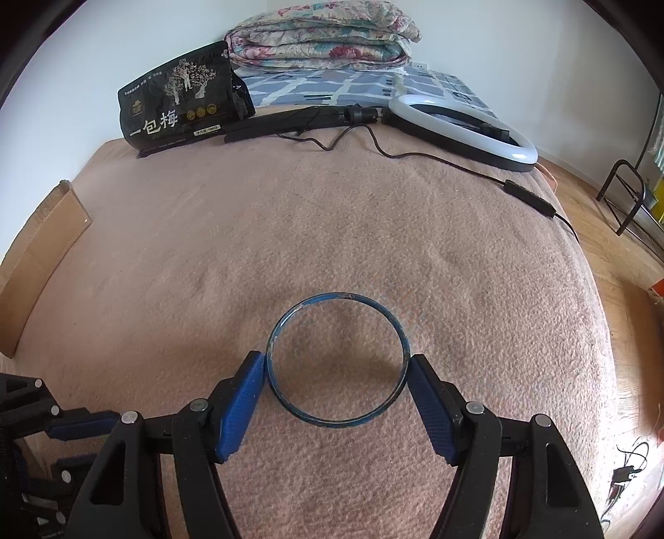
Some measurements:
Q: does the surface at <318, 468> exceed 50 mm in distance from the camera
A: Yes.
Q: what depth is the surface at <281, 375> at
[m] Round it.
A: 0.13 m, roughly.
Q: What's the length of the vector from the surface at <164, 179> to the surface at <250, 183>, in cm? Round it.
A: I get 14 cm.
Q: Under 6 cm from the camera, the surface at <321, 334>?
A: No.
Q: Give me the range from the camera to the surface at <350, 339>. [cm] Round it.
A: That's 14 cm.
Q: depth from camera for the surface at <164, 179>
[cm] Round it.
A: Close to 25 cm.
